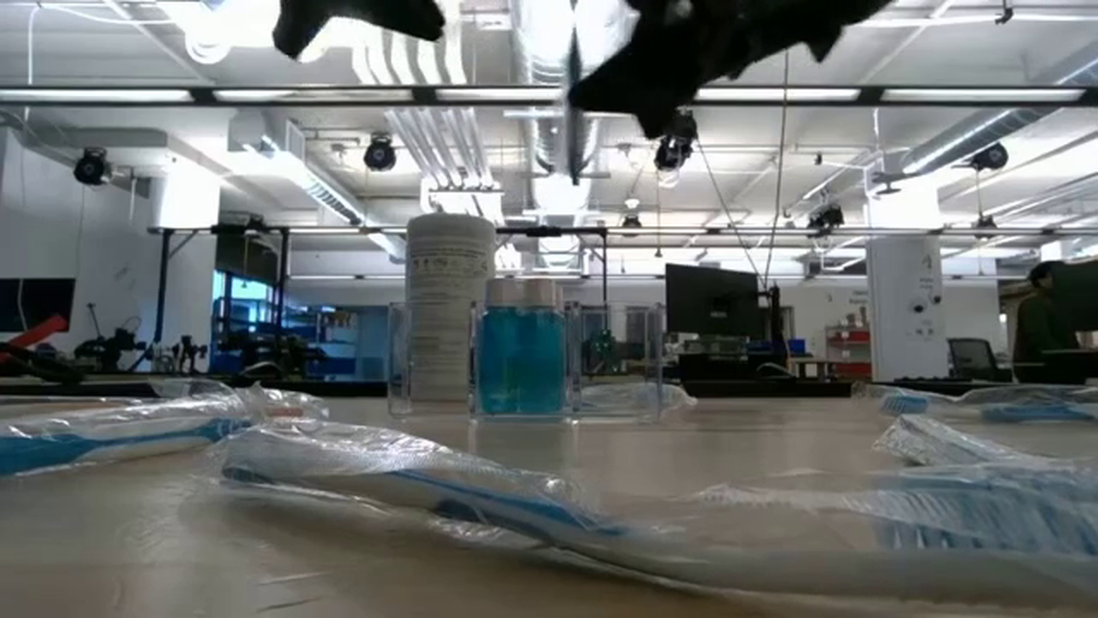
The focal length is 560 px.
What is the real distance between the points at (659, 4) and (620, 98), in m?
0.09
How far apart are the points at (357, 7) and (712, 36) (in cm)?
23.1
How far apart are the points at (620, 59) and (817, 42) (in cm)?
16.3
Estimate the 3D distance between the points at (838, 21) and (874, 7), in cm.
5.5
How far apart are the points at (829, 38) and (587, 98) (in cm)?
19.3
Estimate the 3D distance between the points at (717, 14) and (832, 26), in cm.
13.9
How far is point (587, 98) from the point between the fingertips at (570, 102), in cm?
1.5
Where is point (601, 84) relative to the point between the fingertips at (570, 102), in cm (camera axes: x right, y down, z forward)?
2.3, -0.9, -1.1
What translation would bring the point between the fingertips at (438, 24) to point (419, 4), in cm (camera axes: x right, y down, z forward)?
-0.7, 0.0, -2.7
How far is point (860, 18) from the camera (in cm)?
45.6
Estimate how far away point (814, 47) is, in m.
0.45
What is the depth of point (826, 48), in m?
0.44
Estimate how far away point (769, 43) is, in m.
0.43
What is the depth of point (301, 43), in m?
0.31
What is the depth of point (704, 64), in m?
0.42
